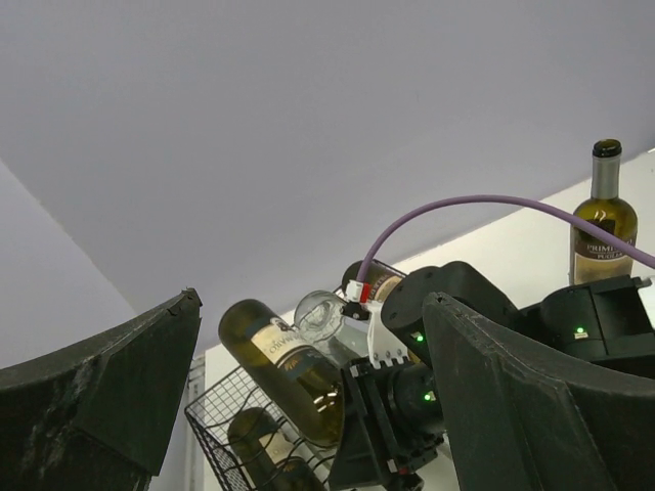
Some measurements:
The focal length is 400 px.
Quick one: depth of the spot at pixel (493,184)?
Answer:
around 0.852 m
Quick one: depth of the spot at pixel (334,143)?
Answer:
around 0.727 m
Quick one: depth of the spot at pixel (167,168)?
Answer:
around 0.677 m
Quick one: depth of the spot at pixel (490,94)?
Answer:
around 0.751 m
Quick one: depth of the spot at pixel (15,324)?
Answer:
around 0.488 m
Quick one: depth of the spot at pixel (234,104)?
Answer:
around 0.654 m
